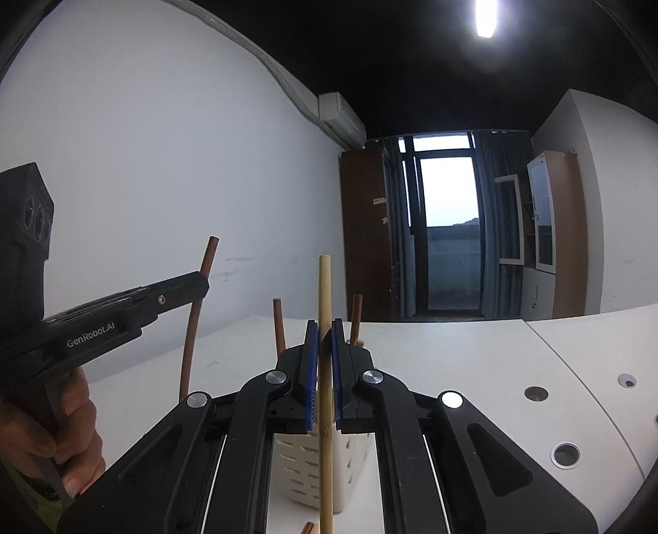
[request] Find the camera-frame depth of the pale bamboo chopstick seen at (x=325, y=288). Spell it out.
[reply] Thirteen centimetres.
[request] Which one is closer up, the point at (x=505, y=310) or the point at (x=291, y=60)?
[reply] The point at (x=291, y=60).
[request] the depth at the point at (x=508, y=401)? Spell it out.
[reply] Thirty-three centimetres.
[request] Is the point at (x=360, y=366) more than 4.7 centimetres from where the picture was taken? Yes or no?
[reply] Yes.
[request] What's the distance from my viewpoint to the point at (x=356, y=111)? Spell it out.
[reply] Two hundred twenty-one centimetres.
